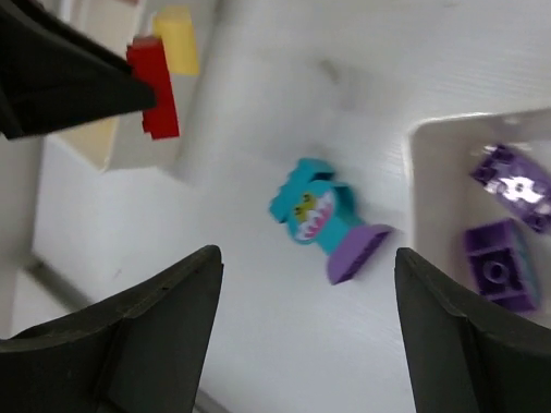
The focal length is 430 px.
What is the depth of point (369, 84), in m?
0.37
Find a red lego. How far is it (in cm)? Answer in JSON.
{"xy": [145, 51], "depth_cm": 26.8}
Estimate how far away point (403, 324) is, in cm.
13.2
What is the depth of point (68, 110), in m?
0.26
